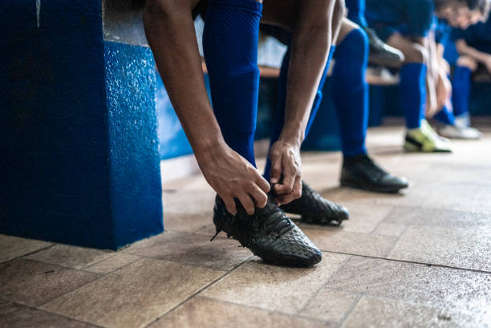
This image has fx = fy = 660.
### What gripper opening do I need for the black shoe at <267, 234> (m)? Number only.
0.12

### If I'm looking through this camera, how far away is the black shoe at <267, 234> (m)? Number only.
1.51

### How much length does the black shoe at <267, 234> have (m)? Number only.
0.27

